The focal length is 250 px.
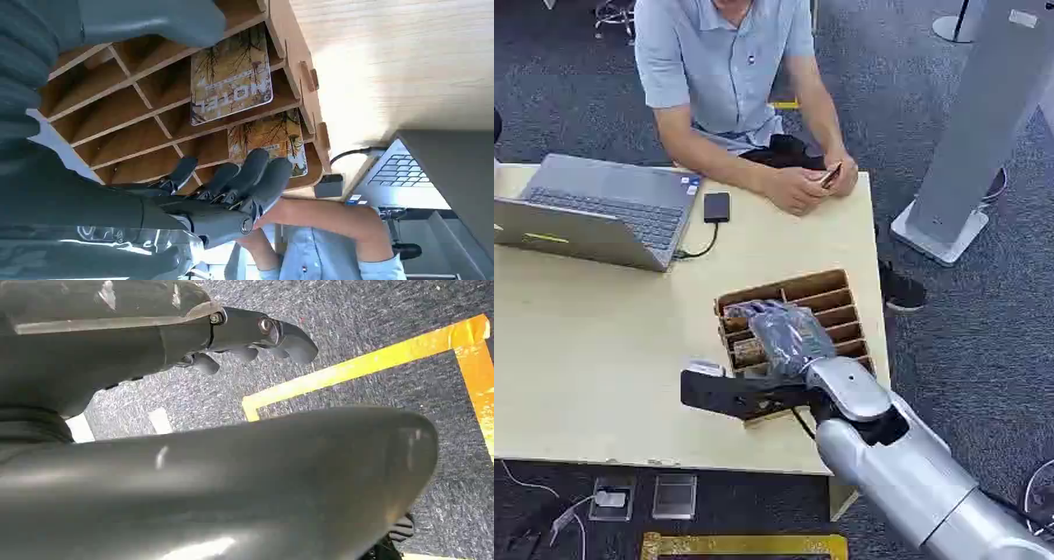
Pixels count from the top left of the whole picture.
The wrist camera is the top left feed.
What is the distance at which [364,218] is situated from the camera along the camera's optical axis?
0.521 meters

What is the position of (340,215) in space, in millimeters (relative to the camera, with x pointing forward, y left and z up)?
(514, -191, -151)

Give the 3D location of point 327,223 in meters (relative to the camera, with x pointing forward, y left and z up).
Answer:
(0.513, -0.164, -0.166)

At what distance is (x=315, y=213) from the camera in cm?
50.8

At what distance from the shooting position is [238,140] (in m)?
0.221

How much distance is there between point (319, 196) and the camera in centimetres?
48.4

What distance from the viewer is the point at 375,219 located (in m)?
0.530

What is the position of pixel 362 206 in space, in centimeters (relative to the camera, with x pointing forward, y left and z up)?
(53.3, -24.3, -13.7)

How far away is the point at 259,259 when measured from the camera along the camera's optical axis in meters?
0.681

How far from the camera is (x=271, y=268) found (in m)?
0.689

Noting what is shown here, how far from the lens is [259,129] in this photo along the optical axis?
0.217 meters

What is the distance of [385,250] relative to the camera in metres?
0.537
